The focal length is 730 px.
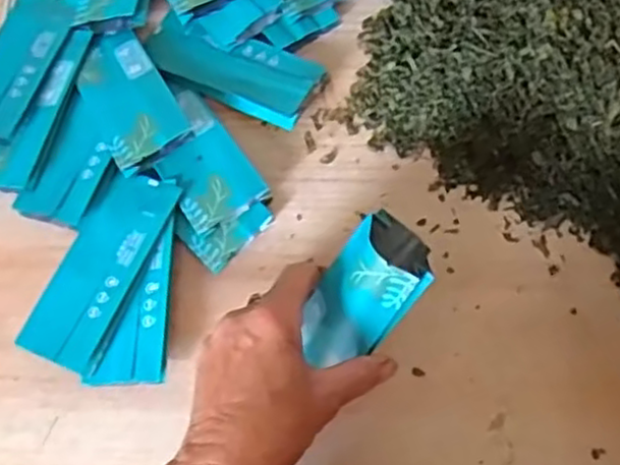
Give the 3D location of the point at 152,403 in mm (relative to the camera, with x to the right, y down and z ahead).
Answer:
(-99, 107, 455)

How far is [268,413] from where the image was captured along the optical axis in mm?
344

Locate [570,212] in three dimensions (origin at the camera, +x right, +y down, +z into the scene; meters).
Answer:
(0.173, -0.014, 0.486)

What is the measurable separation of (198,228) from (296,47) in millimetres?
160

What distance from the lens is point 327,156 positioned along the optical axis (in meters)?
0.506

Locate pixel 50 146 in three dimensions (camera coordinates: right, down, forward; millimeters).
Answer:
(-179, -60, 497)

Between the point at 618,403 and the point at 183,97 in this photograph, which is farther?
the point at 183,97

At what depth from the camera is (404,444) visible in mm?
442

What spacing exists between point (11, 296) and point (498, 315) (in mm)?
317

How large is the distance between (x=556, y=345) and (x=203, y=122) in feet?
0.904

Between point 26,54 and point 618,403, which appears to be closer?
point 618,403

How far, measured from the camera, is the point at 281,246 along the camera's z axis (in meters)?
0.486

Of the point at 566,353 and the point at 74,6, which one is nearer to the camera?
the point at 566,353

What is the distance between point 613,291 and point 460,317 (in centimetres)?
9.9

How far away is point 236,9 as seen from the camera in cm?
52.7

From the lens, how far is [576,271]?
47.3cm

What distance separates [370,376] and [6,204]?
0.921 ft

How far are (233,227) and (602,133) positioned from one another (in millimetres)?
236

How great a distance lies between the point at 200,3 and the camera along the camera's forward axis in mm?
522

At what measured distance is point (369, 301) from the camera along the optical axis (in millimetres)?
379

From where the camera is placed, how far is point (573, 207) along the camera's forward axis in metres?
0.484
